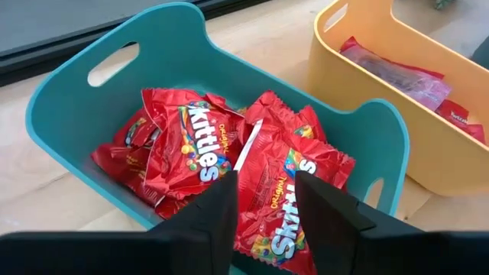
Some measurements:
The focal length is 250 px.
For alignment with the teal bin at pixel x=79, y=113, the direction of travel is left.
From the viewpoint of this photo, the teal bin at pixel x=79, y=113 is 16.3 cm away.
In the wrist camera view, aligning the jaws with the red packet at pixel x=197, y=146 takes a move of 4.0 cm to the left and 0.0 cm up.
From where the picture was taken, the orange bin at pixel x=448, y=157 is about 17.6 cm away.
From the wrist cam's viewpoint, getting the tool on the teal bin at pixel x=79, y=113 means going up.
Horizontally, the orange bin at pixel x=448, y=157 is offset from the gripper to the right.
